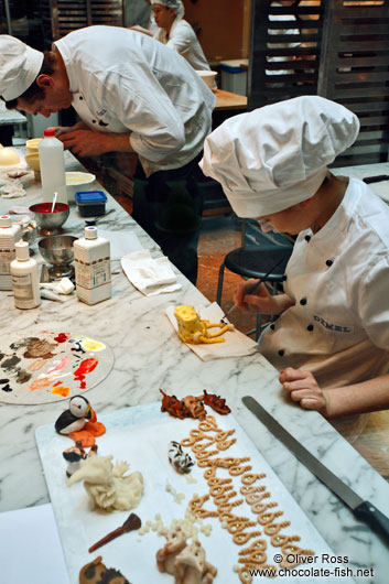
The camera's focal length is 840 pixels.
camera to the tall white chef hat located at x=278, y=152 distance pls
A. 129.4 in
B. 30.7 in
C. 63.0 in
C. 63.0 in
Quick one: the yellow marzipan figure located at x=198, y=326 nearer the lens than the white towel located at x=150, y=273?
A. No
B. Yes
B. Yes
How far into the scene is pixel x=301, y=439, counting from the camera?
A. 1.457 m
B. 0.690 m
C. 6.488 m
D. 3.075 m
A. 1.457 m
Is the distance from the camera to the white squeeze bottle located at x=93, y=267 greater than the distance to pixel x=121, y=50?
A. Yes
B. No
B. No
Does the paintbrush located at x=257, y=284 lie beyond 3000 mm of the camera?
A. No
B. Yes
A. No
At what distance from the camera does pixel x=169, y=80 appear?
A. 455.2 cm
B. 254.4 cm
B. 254.4 cm
